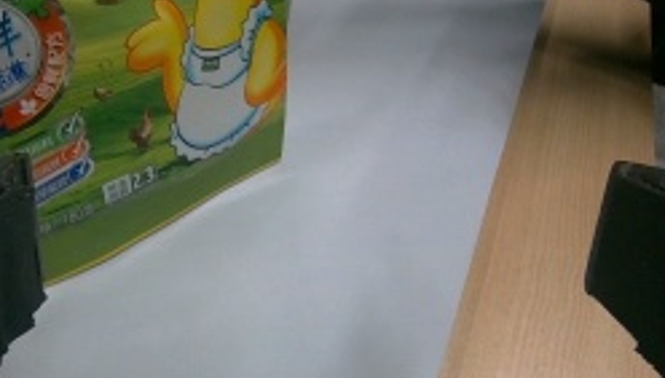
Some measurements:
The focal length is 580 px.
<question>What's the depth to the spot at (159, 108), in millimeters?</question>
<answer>174 mm, roughly.</answer>
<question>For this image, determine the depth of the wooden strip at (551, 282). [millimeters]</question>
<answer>Approximately 245 mm.</answer>
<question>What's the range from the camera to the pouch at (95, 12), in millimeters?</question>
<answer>About 141 mm from the camera.</answer>
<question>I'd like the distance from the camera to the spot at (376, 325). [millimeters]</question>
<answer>Depth: 192 mm.</answer>
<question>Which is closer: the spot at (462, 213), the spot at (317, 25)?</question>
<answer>Going with the spot at (462, 213).</answer>
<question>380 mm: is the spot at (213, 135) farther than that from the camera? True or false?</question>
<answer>False.</answer>
